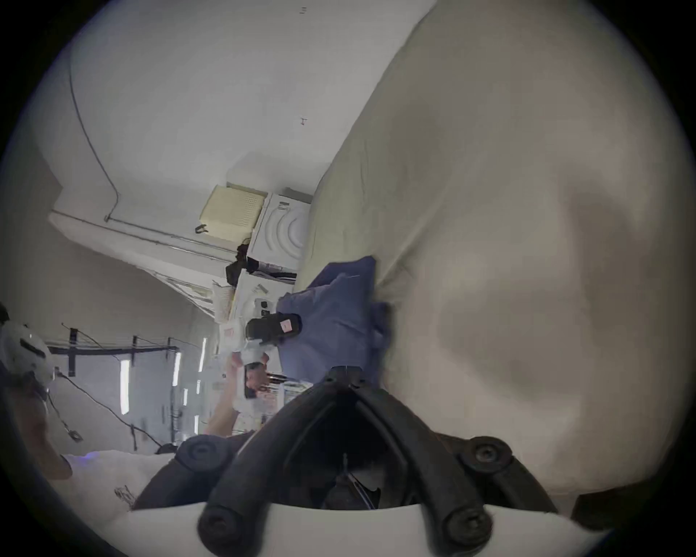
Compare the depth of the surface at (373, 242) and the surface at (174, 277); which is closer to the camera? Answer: the surface at (373, 242)
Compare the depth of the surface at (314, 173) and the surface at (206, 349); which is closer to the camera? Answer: the surface at (314, 173)
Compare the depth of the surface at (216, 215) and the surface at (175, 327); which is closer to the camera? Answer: the surface at (216, 215)
